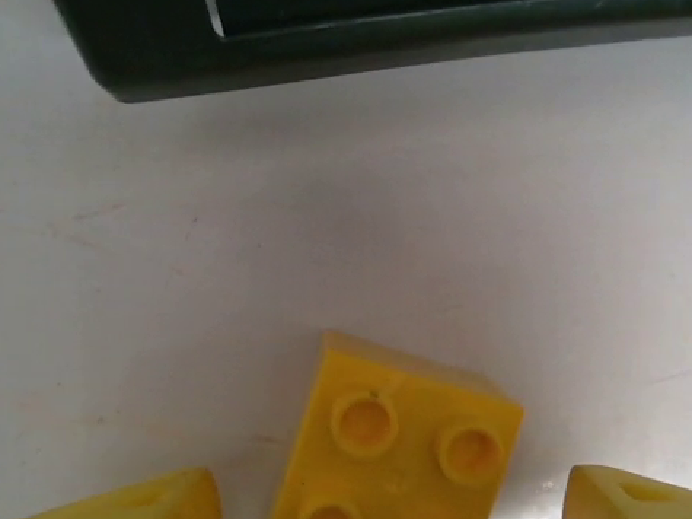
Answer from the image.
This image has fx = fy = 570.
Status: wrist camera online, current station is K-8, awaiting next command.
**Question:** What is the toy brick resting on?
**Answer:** A pale, scuffed flat surface

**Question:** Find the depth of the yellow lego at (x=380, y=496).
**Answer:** 8.1 centimeters

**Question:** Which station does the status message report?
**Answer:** K-8

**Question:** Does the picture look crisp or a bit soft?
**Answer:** A bit soft

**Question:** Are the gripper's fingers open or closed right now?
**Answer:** Open

